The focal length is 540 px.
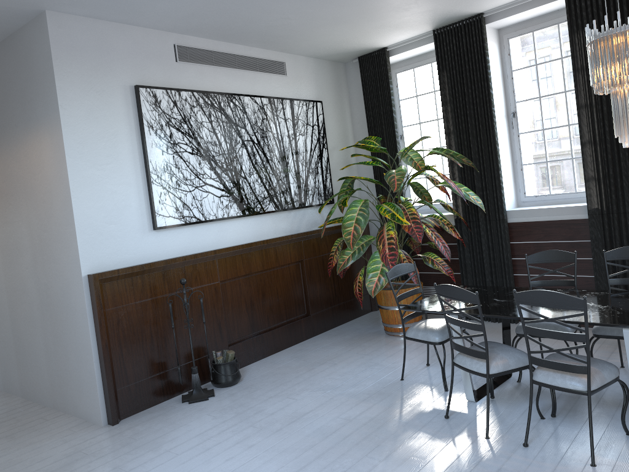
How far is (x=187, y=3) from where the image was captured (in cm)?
445

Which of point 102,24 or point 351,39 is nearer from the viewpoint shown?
point 102,24

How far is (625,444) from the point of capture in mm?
3105

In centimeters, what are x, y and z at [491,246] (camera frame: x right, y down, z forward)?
(192, 35, 591)

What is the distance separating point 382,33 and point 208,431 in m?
4.40

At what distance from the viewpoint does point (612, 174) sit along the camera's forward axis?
4980mm

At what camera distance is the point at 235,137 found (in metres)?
5.60

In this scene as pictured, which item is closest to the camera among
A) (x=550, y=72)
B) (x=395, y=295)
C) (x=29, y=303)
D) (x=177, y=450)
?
(x=177, y=450)

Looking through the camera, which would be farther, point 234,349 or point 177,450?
point 234,349

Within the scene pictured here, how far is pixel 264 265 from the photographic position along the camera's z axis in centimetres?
578

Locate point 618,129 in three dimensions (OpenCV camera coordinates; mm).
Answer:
(1815, -503, 3252)

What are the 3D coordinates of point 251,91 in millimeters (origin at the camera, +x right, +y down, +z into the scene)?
(-678, -1324, 5865)

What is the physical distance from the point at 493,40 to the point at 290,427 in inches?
178

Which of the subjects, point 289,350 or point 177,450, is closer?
point 177,450

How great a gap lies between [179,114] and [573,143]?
3.97 metres

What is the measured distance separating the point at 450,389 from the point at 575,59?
133 inches

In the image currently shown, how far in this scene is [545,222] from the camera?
5.54 m

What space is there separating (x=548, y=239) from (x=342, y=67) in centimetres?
339

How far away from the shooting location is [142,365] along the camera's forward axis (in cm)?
461

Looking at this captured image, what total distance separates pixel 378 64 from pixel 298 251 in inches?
99.3

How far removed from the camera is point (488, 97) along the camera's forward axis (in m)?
5.76

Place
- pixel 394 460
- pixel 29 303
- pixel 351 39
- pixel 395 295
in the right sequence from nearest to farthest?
pixel 394 460 < pixel 395 295 < pixel 29 303 < pixel 351 39

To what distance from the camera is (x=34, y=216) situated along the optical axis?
4743 millimetres
